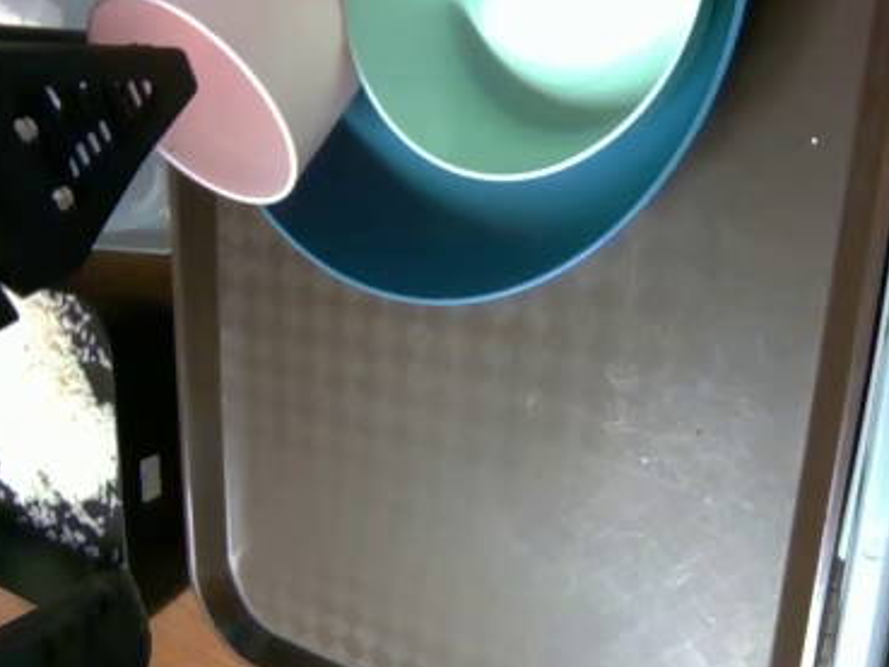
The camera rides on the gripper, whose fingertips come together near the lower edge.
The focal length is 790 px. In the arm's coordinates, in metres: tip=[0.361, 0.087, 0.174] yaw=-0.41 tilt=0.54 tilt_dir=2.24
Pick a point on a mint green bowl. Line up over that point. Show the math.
Mint green bowl: pixel (519, 20)
Where the gripper would land: (783, 368)
Gap right in the image ≈ -0.094 m
Gap up in the image ≈ 0.115 m
Image right, in the arm's axes = (cos(yaw), sin(yaw)) = (cos(-0.41), sin(-0.41)) = (0.917, -0.399)
Image up, in the arm's axes = (-sin(yaw), cos(yaw)) = (0.399, 0.917)
Move = gap right × image right + gap up × image up = -0.094 × (0.917, -0.399) + 0.115 × (0.399, 0.917) = (-0.040, 0.143) m
New position = tip + move = (0.361, 0.087) + (-0.040, 0.143) = (0.321, 0.230) m
Length of the move = √((-0.040)² + 0.143²) = 0.148 m
Lined up to begin with (within 0.02 m)? 0.148 ≥ 0.02, so no
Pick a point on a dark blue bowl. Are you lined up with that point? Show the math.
Dark blue bowl: pixel (430, 234)
Where the gripper would land: (783, 368)
Gap right in the image ≈ -0.125 m
Gap up in the image ≈ 0.042 m
Image right, in the arm's axes = (cos(yaw), sin(yaw)) = (cos(-0.41), sin(-0.41)) = (0.917, -0.399)
Image up, in the arm's axes = (-sin(yaw), cos(yaw)) = (0.399, 0.917)
Move = gap right × image right + gap up × image up = -0.125 × (0.917, -0.399) + 0.042 × (0.399, 0.917) = (-0.098, 0.088) m
New position = tip + move = (0.361, 0.087) + (-0.098, 0.088) = (0.263, 0.175) m
Length of the move = √((-0.098)² + 0.088²) = 0.132 m
Lined up (within 0.02 m)? 0.132 ≥ 0.02, so no
